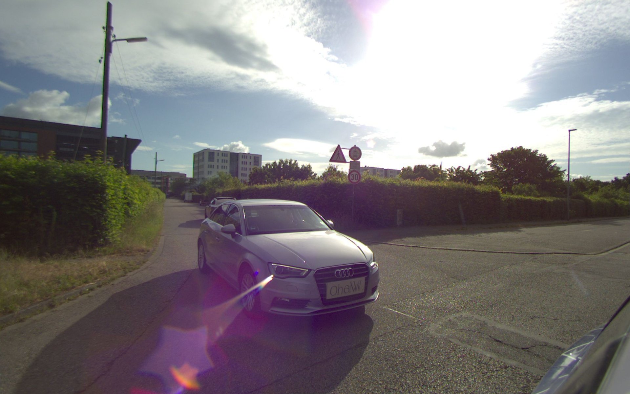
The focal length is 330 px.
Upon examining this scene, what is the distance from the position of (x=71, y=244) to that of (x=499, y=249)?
1122 centimetres

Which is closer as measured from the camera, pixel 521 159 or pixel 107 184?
pixel 107 184

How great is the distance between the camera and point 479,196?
66.5 ft

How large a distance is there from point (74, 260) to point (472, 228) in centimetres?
1610

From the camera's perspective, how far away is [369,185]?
14.1m

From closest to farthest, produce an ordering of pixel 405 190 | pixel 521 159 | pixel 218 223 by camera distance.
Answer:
pixel 218 223 → pixel 405 190 → pixel 521 159

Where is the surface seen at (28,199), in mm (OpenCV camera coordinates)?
(-6120, 126, 7053)

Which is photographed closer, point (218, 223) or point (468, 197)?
point (218, 223)

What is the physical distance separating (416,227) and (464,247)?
543cm

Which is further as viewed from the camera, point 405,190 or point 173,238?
point 405,190

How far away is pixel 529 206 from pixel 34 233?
30.0m

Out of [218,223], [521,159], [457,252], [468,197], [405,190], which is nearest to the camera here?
[218,223]

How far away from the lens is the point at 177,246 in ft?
30.8

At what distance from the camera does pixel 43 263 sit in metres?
6.31

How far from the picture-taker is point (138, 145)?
9.48 m

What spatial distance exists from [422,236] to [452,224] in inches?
297

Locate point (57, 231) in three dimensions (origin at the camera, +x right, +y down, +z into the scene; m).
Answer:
(-5.81, 0.84, 7.47)

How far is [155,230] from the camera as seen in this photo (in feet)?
38.5

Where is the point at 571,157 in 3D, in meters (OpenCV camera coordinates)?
(24.34, -3.19, 30.44)

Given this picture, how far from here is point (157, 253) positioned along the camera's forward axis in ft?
26.7

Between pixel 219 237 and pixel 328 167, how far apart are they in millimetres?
55044

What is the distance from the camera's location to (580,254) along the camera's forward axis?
9284 millimetres

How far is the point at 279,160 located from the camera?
100 feet
